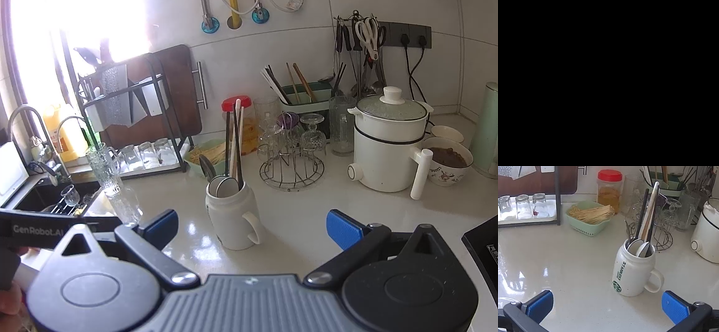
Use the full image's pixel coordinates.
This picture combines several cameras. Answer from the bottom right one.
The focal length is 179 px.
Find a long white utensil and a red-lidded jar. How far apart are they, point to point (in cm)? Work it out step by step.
Long white utensil: at (650, 216), depth ≈ 37.8 cm
Red-lidded jar: at (609, 188), depth ≈ 62.9 cm
Gap in the image plane ≈ 17.5 cm
Depth gap = 62.9 − 37.8 = 25.1 cm
Straight-line distance = √(gap in the image plane² + depth gap²) = √(17.5² + 25.1²) = 30.6 cm
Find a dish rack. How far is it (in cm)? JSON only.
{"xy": [520, 173], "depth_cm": 48.7}
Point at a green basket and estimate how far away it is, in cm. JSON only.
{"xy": [588, 218], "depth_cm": 56.5}
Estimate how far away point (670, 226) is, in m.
0.602
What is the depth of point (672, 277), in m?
0.491
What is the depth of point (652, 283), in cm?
40.3
